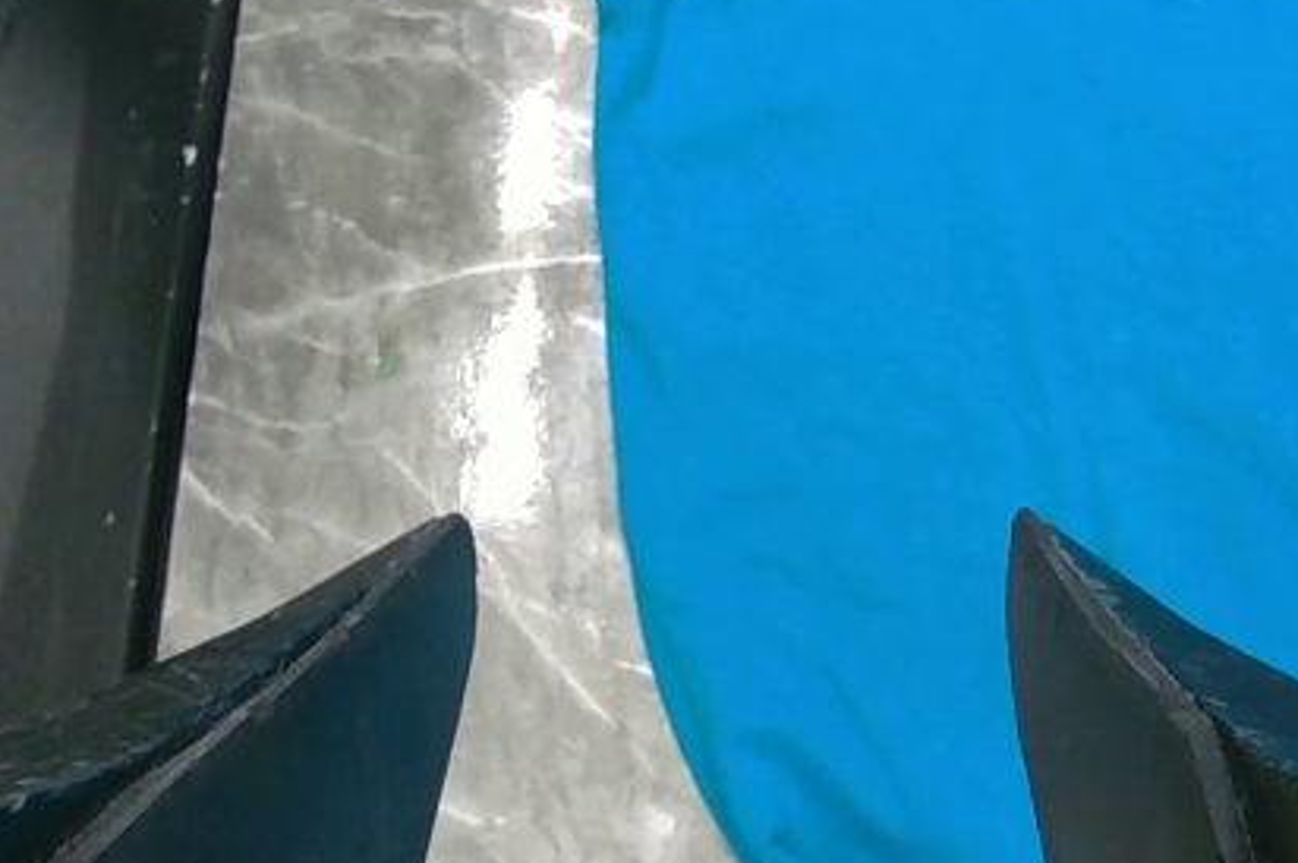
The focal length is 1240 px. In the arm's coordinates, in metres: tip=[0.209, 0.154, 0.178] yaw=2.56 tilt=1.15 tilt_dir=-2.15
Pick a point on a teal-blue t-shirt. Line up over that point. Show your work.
Teal-blue t-shirt: at (1183, 83)
Going straight down, the gripper lands at: (767, 654)
Gap right in the picture ≈ 0.117 m
Gap up in the picture ≈ 0.159 m
Picture right, in the arm's axes = (cos(yaw), sin(yaw)) = (cos(2.56), sin(2.56)) = (-0.836, 0.549)
Picture up, in the arm's axes = (-sin(yaw), cos(yaw)) = (-0.549, -0.836)
Move = gap right · picture right + gap up · picture up = 0.117 · (-0.836, 0.549) + 0.159 · (-0.549, -0.836) = (-0.185, -0.069) m
Goal = tip + move = (0.209, 0.154) + (-0.185, -0.069) = (0.024, 0.085) m
Length of the move = √((-0.185)² + (-0.069)²) = 0.197 m
Lined up to begin with (within 0.02 m)? 0.197 ≥ 0.02, so no
